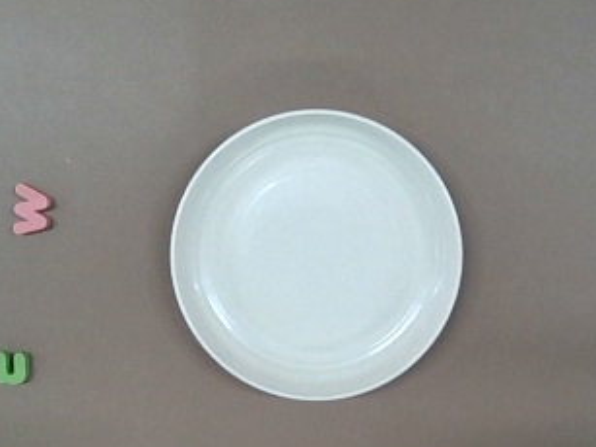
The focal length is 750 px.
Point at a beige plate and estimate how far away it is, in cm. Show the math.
Pixel: (319, 255)
Edges: (169, 256), (463, 256)
Size in the image = 463 - 169 = 294 px
True size ≈ 19.9 cm
Distance from the camera = focal length · true size / size in the image = 750 · 19.9 / 294 = 50.8 cm
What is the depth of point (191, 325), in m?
0.523
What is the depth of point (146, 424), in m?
0.564
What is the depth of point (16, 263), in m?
0.544
